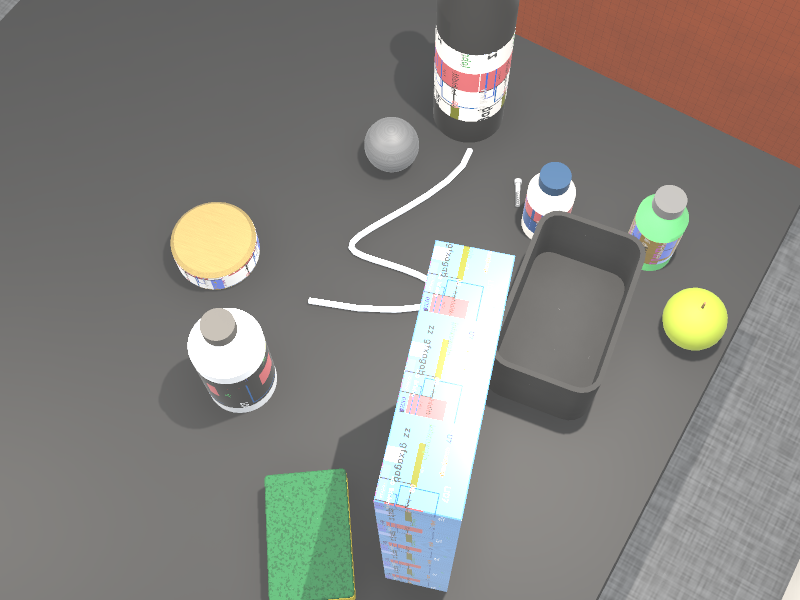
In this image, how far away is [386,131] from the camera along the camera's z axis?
1038 mm

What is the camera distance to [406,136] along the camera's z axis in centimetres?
104.0

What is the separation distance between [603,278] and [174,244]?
0.43m

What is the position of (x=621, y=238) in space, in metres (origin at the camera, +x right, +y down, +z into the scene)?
(0.208, -0.058, 0.964)

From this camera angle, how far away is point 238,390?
92.1cm

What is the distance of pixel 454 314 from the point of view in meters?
0.69

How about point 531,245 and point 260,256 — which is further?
point 260,256

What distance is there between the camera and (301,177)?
1082mm

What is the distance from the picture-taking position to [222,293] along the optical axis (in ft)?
3.38

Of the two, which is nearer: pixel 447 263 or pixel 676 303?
pixel 447 263

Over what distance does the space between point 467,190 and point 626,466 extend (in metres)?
0.33

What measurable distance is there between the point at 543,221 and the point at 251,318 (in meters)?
0.29

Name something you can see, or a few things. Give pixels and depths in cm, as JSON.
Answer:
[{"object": "bottle", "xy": [548, 195], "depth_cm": 97.7}]

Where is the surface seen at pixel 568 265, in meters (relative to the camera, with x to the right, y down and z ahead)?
(0.170, -0.035, 1.034)

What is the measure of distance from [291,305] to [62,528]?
11.71 inches

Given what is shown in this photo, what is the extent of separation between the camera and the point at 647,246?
99.1 centimetres

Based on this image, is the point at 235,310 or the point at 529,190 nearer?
the point at 235,310

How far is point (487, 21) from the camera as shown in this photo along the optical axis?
36.29 inches
